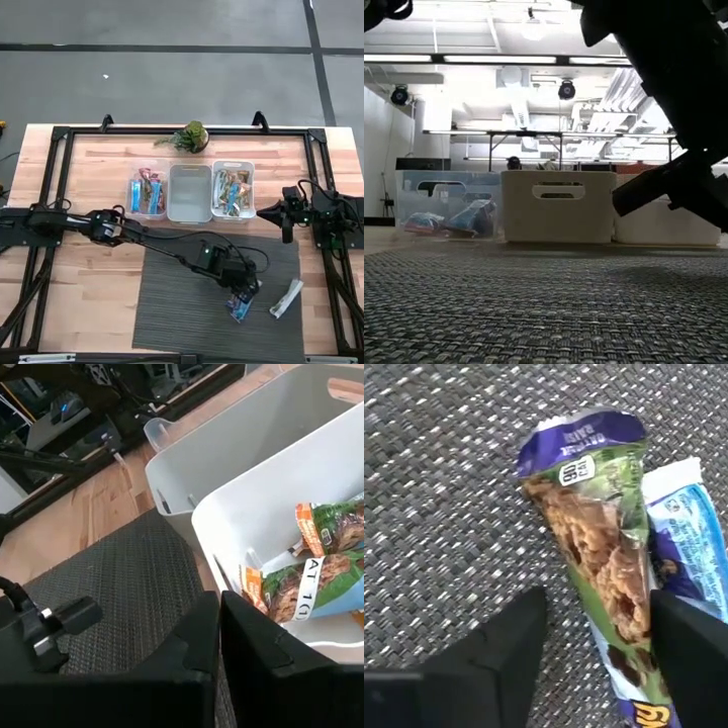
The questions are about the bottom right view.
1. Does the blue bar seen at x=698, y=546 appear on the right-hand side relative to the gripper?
yes
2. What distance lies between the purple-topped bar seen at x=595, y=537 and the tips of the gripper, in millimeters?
about 31 mm
